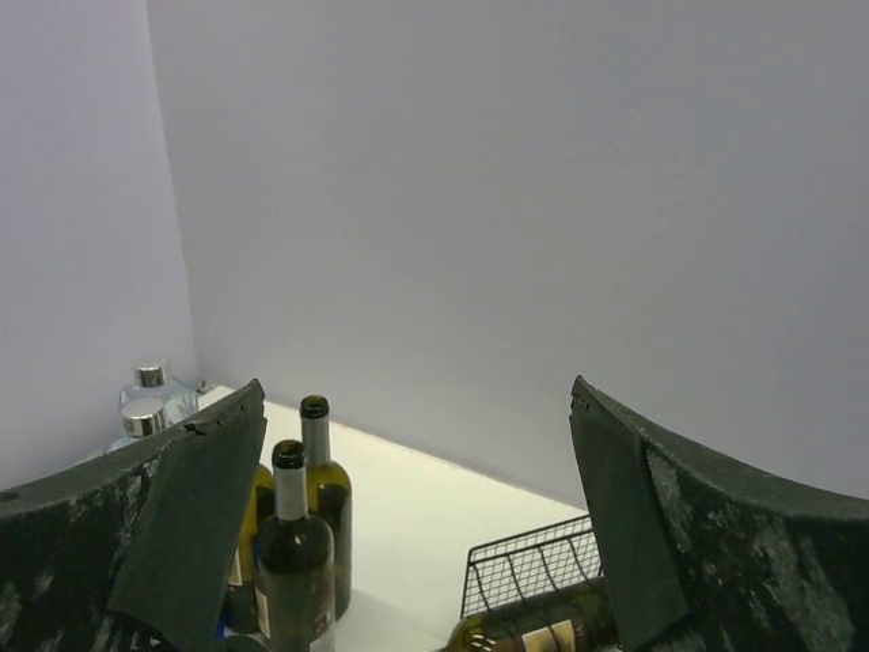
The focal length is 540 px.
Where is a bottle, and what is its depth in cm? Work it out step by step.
Location: (293, 546)
Edges: (257, 546), (333, 546)
Span in the image = 333 - 257 = 76 px
Actual span ~ 6.8 cm
Depth = focal length * actual span / span in the image = 540 * 6.8 / 76 = 48.3 cm
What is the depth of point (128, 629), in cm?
8.5
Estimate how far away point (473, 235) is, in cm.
74.8
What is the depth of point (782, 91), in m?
0.547
